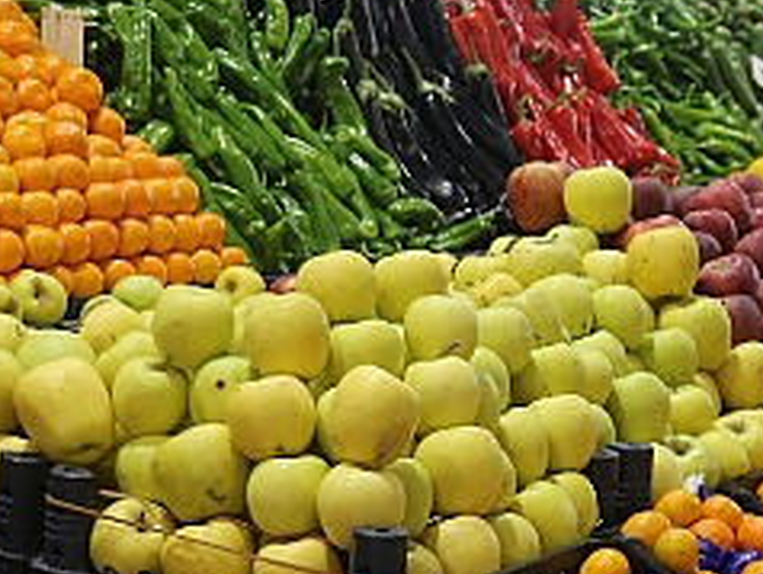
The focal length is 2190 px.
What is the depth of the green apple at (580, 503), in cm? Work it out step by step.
Edge pixels: (555, 473), (589, 535)
True span ≈ 10.8 cm
Apparent span = √((589 − 555)² + (535 − 473)²) = 71 px
Distance = focal length × true span ÷ apparent span = 2190 × 10.8 ÷ 71 = 333.1 cm
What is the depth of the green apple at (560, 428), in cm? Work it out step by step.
Edge pixels: (564, 395), (564, 471)
True span ≈ 11.8 cm
Apparent span = 471 − 395 = 76 px
Distance = focal length × true span ÷ apparent span = 2190 × 11.8 ÷ 76 = 340.0 cm
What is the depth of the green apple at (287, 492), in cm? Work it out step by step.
Edge pixels: (245, 497), (318, 497)
True span ≈ 9.9 cm
Apparent span = 318 − 245 = 73 px
Distance = focal length × true span ÷ apparent span = 2190 × 9.9 ÷ 73 = 297.0 cm
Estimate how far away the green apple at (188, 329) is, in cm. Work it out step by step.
Edge pixels: (192, 286), (192, 371)
True span ≈ 12.3 cm
Apparent span = 371 − 286 = 85 px
Distance = focal length × true span ÷ apparent span = 2190 × 12.3 ÷ 85 = 316.9 cm
